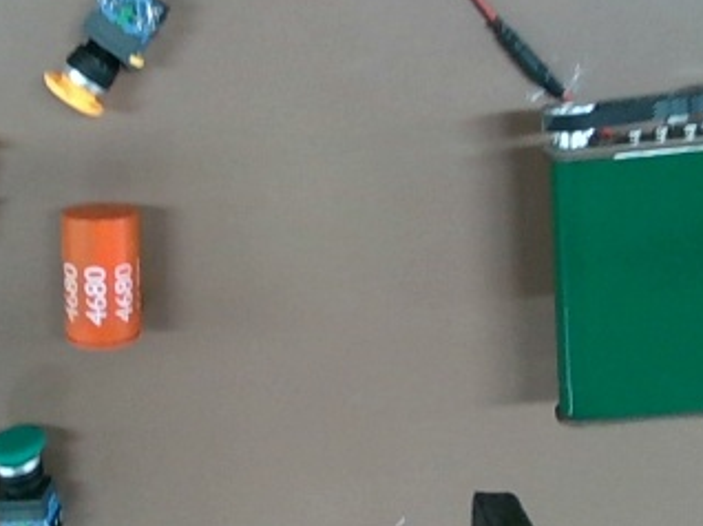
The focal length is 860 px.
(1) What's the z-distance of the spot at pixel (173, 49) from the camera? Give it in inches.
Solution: 19.4 inches
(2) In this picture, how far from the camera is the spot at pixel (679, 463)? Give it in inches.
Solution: 23.1 inches
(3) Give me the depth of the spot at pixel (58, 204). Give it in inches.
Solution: 20.4 inches
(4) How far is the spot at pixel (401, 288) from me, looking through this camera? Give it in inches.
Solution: 21.4 inches
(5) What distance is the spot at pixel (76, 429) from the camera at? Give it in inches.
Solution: 22.2 inches
